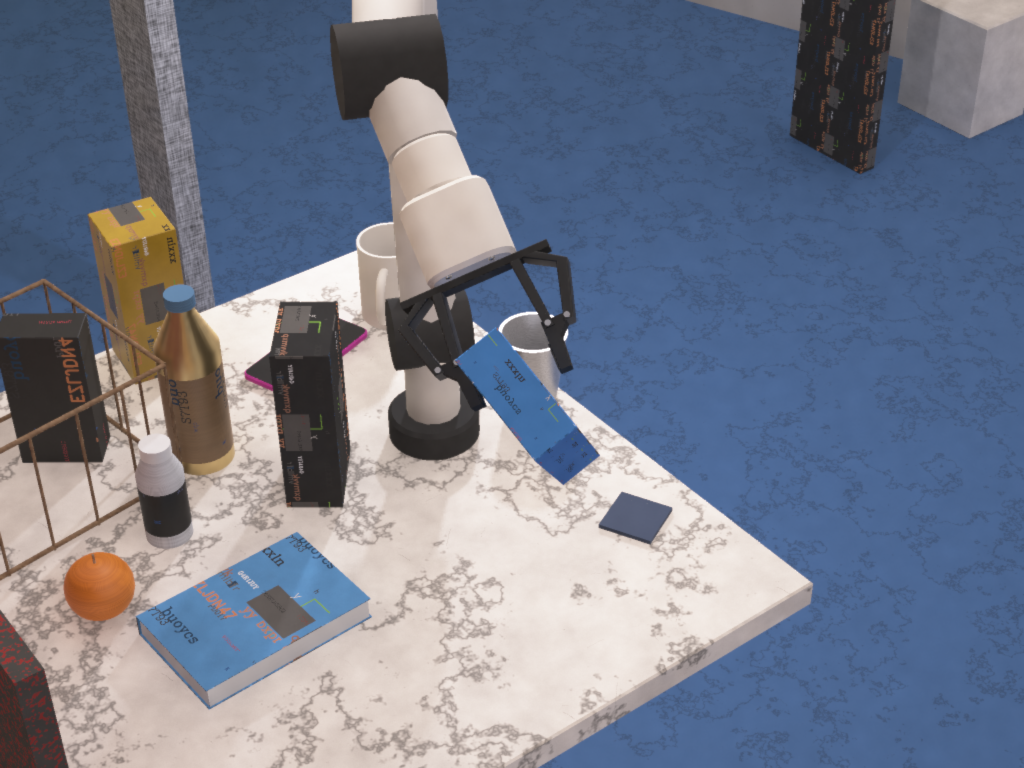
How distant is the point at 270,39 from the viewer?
4314 millimetres

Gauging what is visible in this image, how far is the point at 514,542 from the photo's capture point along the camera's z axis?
5.550ft

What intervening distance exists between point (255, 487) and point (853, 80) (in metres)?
2.264

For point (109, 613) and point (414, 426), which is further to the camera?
point (414, 426)

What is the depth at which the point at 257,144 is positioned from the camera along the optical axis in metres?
3.895

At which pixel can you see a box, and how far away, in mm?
(310, 403), 1656 mm

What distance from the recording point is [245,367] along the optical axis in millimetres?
1924

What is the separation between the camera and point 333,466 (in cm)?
170.3

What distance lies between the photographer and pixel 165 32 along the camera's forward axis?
9.434 ft

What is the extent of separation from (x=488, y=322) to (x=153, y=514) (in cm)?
171.4

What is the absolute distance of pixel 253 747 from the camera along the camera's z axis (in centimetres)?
148.9

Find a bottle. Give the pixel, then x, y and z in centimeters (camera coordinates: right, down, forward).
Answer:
(194, 385), at (-31.1, 0.1, 171.0)

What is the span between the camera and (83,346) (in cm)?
172.0

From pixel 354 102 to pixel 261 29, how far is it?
3184mm

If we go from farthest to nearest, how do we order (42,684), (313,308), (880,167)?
(880,167) > (313,308) > (42,684)

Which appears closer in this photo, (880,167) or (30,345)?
(30,345)

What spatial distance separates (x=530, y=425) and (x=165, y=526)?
61.7 cm

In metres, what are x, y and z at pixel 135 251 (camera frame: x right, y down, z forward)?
(-0.391, -0.138, 1.810)

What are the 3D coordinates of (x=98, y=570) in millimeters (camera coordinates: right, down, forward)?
(-375, 169, 1582)
